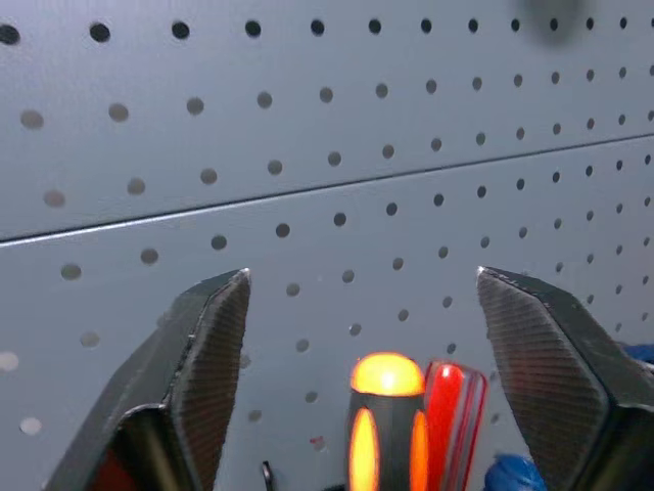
- nearer item, pixel (600, 24) vs pixel (117, 115): pixel (117, 115)
- shallower of pixel (586, 355) and pixel (81, 188): pixel (586, 355)
- pixel (259, 250) depth estimate: 17.2 centimeters
- distance from pixel (81, 188) to pixel (586, 355): 16.0 centimeters
- pixel (582, 256) depth value: 25.0 centimeters
- 3D dist pixel (214, 302) to pixel (117, 115): 10.4 centimeters
